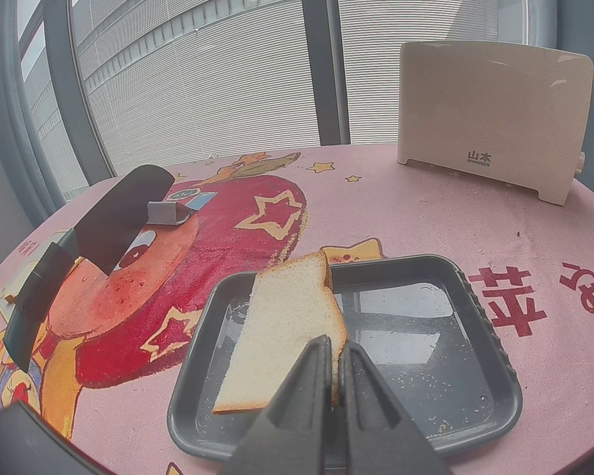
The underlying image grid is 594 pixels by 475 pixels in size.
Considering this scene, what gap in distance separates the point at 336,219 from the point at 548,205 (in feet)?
0.734

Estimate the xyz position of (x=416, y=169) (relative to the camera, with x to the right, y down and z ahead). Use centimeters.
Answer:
(14.7, -8.5, 25.3)

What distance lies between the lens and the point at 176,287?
177mm

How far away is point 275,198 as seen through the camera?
25.9 centimetres

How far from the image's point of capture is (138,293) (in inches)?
7.09

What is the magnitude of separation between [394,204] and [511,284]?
0.402ft

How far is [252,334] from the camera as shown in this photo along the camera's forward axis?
0.339ft

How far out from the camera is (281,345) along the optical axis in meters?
0.094

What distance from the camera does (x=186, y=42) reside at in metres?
0.708

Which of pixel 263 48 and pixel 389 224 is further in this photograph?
pixel 263 48

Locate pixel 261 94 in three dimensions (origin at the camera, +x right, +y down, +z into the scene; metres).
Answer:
(-0.151, -0.539, 0.788)

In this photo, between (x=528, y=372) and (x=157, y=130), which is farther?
(x=157, y=130)

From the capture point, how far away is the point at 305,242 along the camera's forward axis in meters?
0.185

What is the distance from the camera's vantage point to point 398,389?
0.086 metres

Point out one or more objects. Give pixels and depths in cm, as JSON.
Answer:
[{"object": "dark tray", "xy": [430, 361], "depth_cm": 9.1}]

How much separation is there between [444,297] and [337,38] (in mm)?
694

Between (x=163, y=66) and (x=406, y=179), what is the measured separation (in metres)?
1.152

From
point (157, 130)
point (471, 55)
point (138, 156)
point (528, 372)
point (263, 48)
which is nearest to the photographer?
point (528, 372)
